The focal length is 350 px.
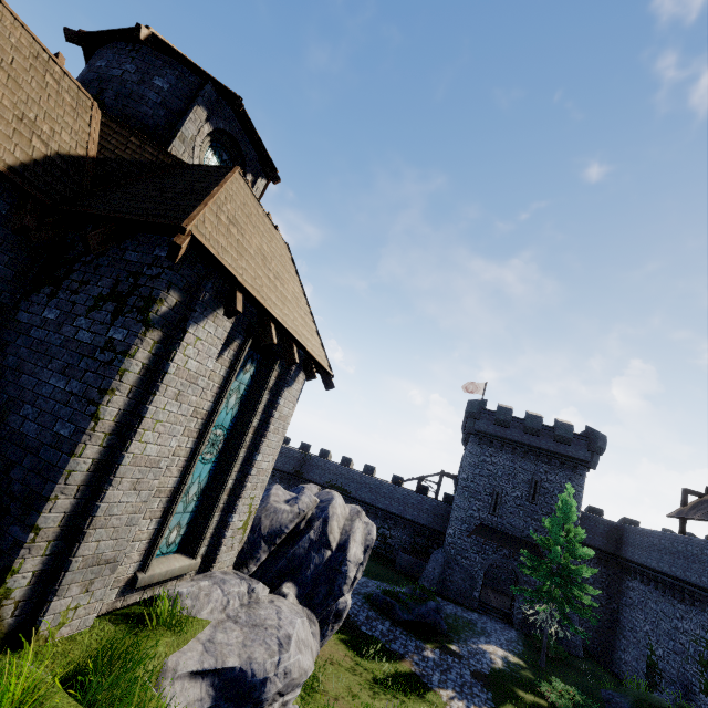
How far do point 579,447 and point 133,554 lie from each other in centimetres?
3464

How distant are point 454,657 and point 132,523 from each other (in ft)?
66.2

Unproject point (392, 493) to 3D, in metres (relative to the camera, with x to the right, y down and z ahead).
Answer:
(3.96, 14.52, 36.72)

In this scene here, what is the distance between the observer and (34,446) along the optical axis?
499cm

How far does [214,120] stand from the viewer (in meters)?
10.1

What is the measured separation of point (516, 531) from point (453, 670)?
1618cm

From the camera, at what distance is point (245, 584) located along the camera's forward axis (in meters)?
8.29

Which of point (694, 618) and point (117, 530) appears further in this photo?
point (694, 618)

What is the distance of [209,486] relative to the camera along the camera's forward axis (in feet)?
26.2

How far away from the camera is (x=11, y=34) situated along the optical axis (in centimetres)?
630

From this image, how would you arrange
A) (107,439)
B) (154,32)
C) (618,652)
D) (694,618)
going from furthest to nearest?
(618,652) > (694,618) > (154,32) > (107,439)

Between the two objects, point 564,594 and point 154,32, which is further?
point 564,594

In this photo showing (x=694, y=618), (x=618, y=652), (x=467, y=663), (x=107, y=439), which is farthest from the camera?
(x=618, y=652)

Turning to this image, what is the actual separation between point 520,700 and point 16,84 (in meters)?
27.0

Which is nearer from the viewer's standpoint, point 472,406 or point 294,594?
point 294,594

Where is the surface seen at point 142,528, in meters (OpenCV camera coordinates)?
(-3.72, 3.06, 6.22)

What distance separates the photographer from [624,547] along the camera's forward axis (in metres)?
29.2

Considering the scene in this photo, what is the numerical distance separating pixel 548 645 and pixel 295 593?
2451 cm

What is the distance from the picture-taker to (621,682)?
2531 cm

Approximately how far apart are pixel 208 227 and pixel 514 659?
92.3 ft

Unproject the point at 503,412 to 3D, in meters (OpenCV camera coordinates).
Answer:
(14.01, 5.43, 33.09)

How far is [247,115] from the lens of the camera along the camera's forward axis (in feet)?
34.1

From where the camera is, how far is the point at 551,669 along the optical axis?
21.7 metres
